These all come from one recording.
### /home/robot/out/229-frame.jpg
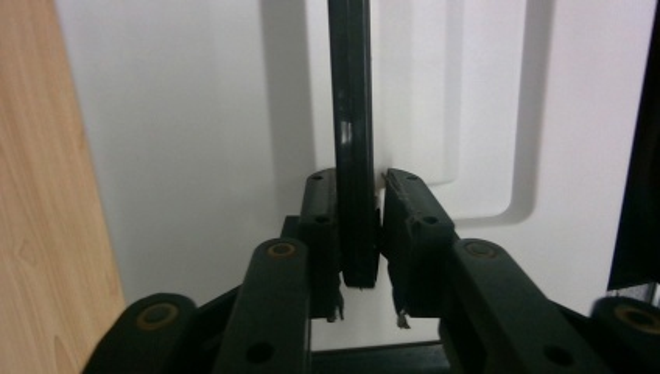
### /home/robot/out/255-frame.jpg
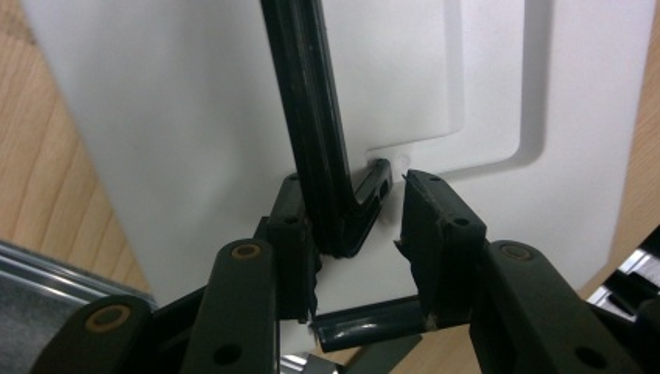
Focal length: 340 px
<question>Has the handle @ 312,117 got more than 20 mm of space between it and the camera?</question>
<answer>yep</answer>
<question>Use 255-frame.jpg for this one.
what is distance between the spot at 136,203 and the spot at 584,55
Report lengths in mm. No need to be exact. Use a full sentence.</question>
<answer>The spot at 136,203 and the spot at 584,55 sit about 149 mm from each other.</answer>
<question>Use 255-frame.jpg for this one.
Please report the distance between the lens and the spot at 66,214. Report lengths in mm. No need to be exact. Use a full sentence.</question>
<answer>Relative to the camera, the spot at 66,214 sits at a depth of 129 mm.</answer>
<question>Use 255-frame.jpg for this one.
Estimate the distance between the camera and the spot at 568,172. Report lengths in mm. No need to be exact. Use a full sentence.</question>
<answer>Along the camera's viewing axis, the spot at 568,172 is 118 mm out.</answer>
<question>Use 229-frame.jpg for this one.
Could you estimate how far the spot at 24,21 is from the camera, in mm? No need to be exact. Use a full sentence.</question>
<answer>The estimated depth of the spot at 24,21 from the camera is 221 mm.</answer>
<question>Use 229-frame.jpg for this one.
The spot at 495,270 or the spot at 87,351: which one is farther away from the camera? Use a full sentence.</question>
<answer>Between the spot at 495,270 and the spot at 87,351, the more distant from the lens is the spot at 87,351.</answer>
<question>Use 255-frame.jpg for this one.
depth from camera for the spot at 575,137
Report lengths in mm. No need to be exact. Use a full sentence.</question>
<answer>The distance from the camera to the spot at 575,137 is 113 mm.</answer>
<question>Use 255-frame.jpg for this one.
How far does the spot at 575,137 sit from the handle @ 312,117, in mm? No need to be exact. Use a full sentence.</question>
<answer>The distance from the handle @ 312,117 to the spot at 575,137 is 101 mm.</answer>
